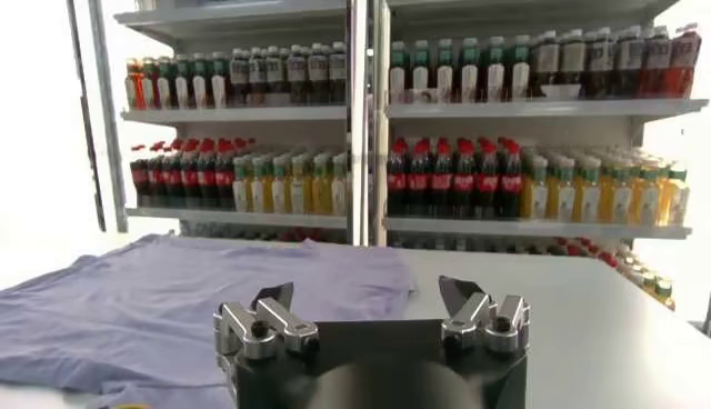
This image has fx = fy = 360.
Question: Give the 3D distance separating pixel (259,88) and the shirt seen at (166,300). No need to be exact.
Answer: ~0.9m

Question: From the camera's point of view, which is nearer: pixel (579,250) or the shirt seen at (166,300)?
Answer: the shirt seen at (166,300)

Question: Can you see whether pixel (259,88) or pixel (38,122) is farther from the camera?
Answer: pixel (38,122)

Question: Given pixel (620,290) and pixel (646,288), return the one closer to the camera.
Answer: pixel (620,290)

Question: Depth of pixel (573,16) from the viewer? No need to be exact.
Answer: ~1.3m

